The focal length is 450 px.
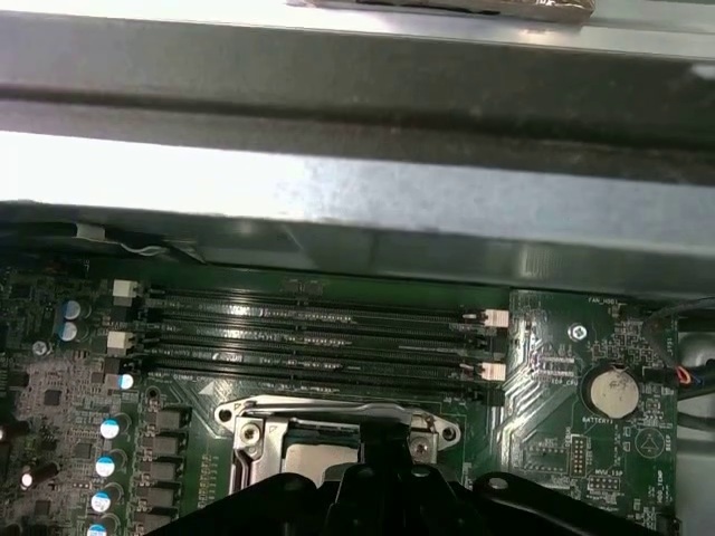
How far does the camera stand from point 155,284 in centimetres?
18.9

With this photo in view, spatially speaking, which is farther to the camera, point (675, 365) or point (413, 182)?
point (675, 365)

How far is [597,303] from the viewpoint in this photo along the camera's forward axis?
18.9 cm

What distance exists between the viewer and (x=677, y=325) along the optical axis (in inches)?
7.98

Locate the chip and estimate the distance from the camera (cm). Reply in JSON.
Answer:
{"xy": [318, 458], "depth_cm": 17.7}

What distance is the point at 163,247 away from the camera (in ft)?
0.576

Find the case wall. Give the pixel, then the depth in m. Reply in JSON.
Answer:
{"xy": [358, 213], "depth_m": 0.042}

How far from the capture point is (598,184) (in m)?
0.042

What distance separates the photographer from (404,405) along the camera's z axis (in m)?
0.184

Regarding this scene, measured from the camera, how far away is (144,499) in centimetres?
18.1

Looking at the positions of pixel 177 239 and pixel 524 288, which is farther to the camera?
pixel 524 288

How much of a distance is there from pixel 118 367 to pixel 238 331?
0.154 feet

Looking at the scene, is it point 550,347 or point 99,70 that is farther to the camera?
point 550,347

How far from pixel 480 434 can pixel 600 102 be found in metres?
0.169

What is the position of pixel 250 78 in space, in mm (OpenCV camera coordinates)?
(-10, -18, 42)

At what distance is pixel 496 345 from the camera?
17.2cm

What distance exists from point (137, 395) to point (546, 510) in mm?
163

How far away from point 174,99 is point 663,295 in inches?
7.97

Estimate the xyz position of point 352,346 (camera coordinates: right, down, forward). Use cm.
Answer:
(-0.1, 3.1, 18.7)
